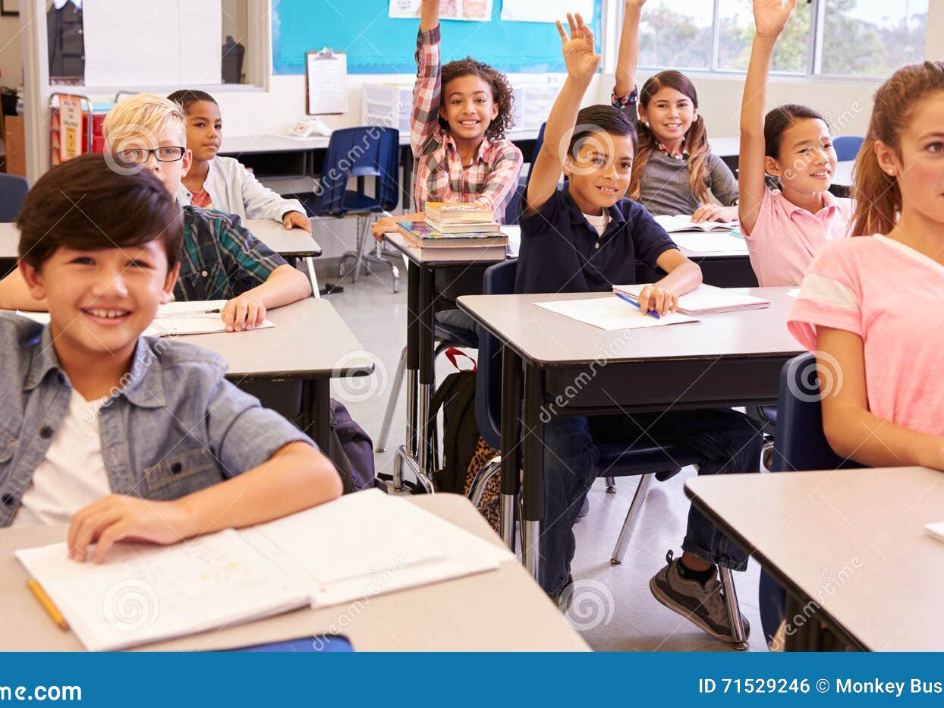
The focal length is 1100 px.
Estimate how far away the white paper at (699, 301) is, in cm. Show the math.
Edge pixels: (624, 299), (767, 300)
Real span ≈ 32.8 cm
Apparent span = √((767 - 624)² + (300 - 299)²) = 143 px
Distance = focal length · real span / apparent span = 1100 · 32.8 / 143 = 252.3 cm
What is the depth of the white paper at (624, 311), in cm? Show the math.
Edge pixels: (535, 303), (696, 320)
Real span ≈ 35.0 cm
Apparent span = √((696 - 535)² + (320 - 303)²) = 162 px
Distance = focal length · real span / apparent span = 1100 · 35.0 / 162 = 237.7 cm
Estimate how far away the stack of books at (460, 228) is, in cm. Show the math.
Edge pixels: (397, 232), (506, 234)
Real span ≈ 31.7 cm
Apparent span = √((506 - 397)² + (234 - 232)²) = 109 px
Distance = focal length · real span / apparent span = 1100 · 31.7 / 109 = 319.9 cm
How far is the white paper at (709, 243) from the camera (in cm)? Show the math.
Edge pixels: (677, 245), (746, 245)
Real span ≈ 21.2 cm
Apparent span = 746 - 677 = 69 px
Distance = focal length · real span / apparent span = 1100 · 21.2 / 69 = 338.0 cm
